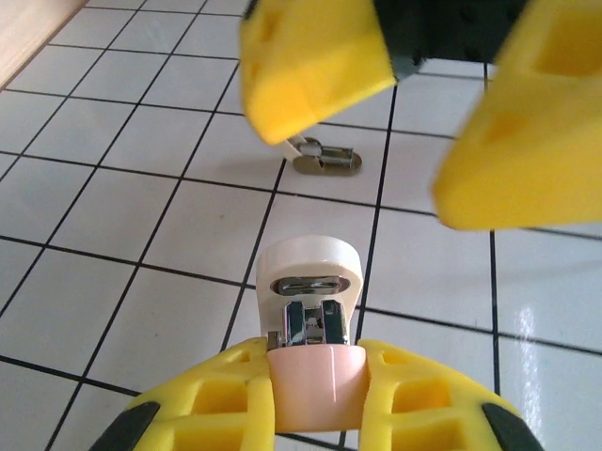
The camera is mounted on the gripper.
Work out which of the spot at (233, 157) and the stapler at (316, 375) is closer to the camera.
the stapler at (316, 375)
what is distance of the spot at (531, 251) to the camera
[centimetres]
approximately 31.1 centimetres
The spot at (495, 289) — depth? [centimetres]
approximately 29.6 centimetres
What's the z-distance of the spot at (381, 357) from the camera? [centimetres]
approximately 8.1 centimetres
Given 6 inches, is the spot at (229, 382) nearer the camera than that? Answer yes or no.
yes
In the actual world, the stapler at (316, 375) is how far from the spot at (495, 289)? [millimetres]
approximately 273 millimetres
